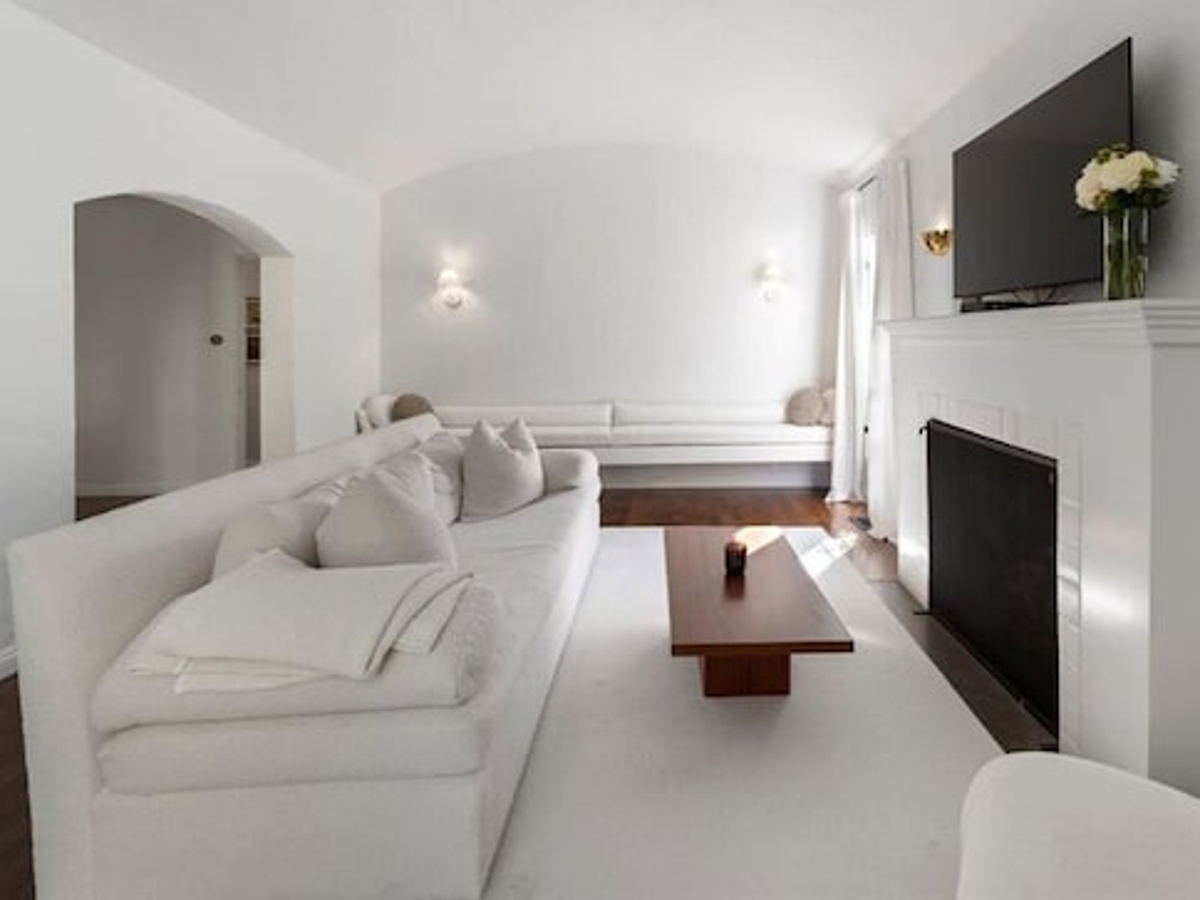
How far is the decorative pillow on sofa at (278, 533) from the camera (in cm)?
186.5
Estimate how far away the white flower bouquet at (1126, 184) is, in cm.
195.8
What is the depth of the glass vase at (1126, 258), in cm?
200.6
